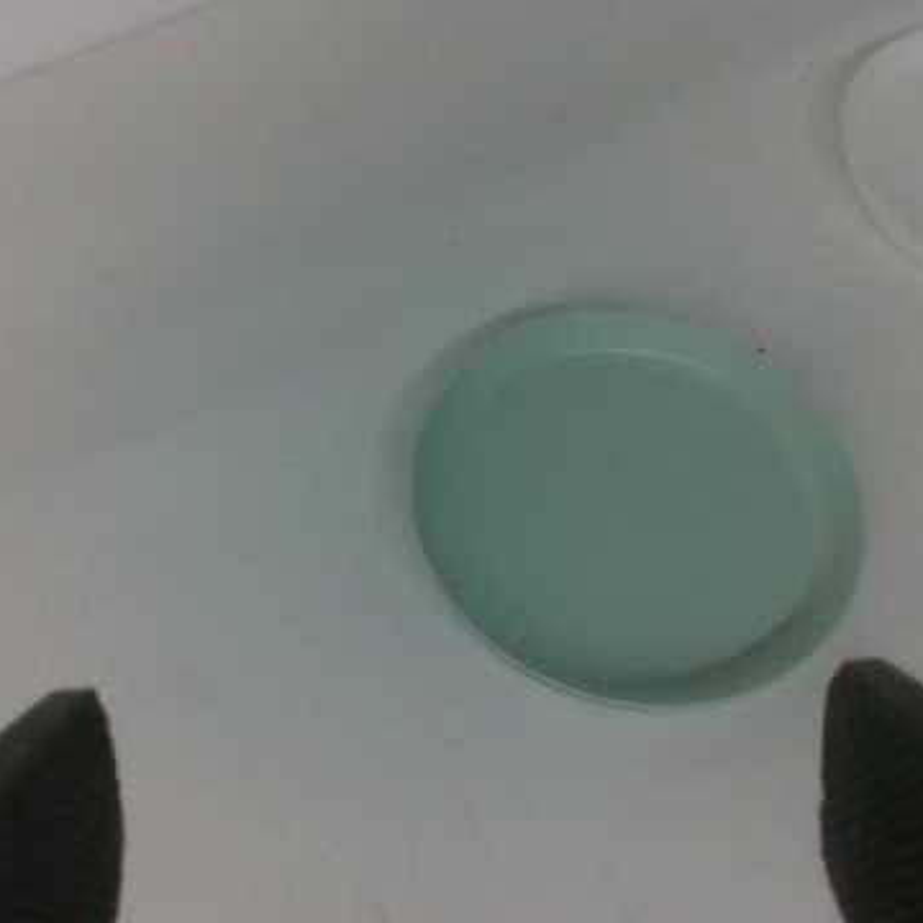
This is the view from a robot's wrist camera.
Q1. You're trying to reach the green bowl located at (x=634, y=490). Move left or right?
A1. right

Q2. How far ahead along the tool axis is the green bowl from the TCP in millimeters?
A2. 355

